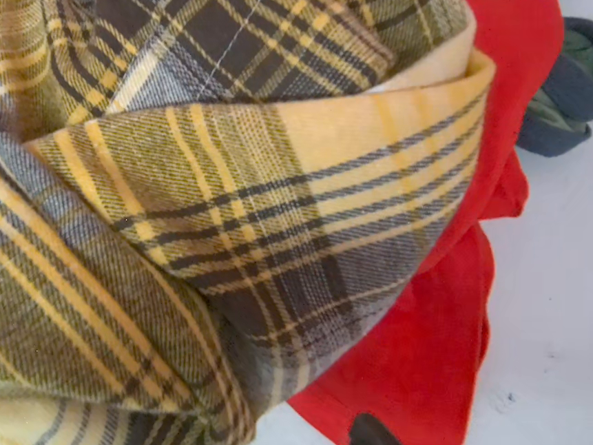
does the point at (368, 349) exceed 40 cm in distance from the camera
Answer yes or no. No
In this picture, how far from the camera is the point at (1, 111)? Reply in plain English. From the lens, the point at (1, 111) is about 14.1 cm away.
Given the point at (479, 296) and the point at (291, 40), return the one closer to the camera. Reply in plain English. In the depth comparison of the point at (479, 296) and the point at (291, 40), the closer one is the point at (291, 40).
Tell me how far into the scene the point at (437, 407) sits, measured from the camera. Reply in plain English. In this image, the depth of the point at (437, 407) is roughly 22.1 cm.
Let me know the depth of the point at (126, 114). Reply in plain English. The camera depth at the point at (126, 114) is 14.2 cm.
